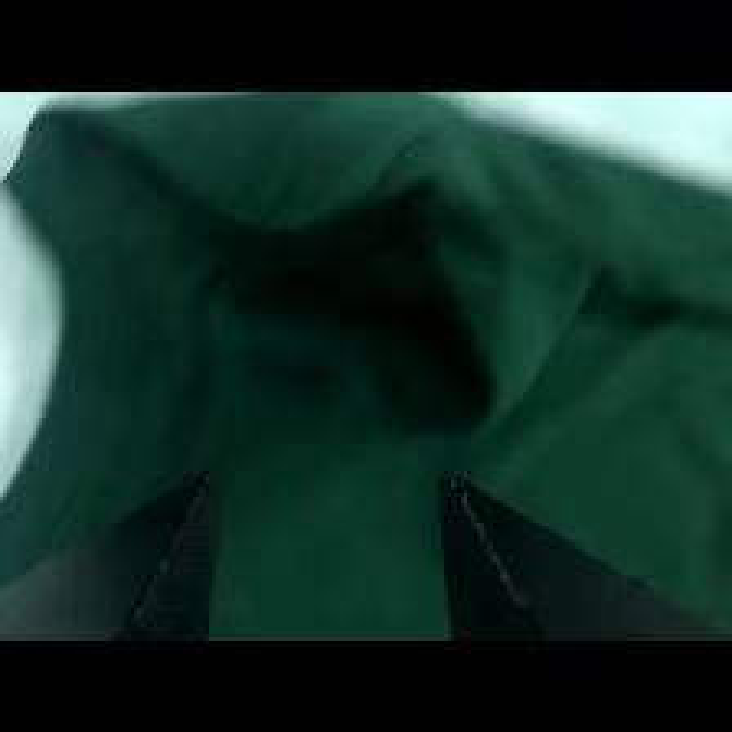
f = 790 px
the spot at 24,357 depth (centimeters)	26.4
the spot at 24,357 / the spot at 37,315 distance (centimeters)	1.5
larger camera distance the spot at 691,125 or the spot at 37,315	spot at 691,125
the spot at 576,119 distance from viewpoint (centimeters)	35.2
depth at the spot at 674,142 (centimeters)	37.2
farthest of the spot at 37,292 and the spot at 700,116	spot at 700,116
